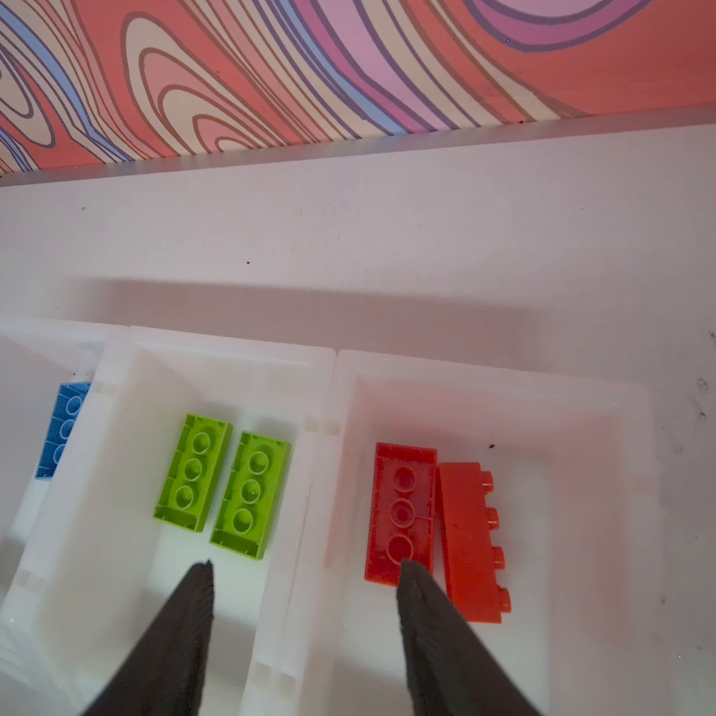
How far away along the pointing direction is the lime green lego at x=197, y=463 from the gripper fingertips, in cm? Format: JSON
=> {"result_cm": 13.8}
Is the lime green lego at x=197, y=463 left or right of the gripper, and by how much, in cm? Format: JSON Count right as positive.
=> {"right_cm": -6.3}
